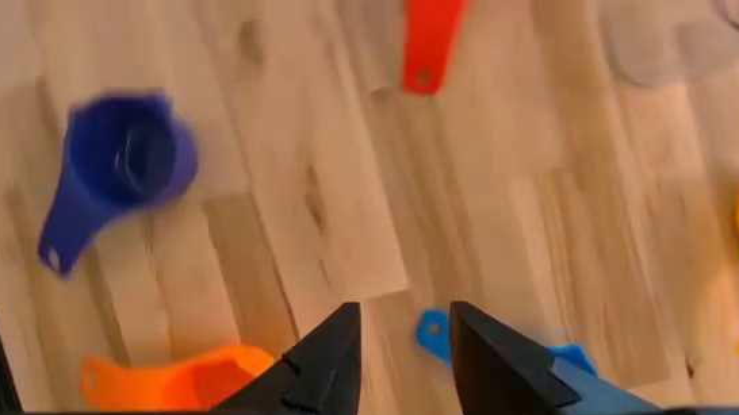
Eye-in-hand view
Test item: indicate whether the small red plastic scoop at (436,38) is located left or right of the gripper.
right

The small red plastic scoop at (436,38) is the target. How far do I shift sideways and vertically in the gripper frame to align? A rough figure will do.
right 35 millimetres, then up 82 millimetres

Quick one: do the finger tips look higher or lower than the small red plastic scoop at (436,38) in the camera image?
lower

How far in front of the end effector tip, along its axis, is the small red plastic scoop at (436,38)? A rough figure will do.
230 millimetres

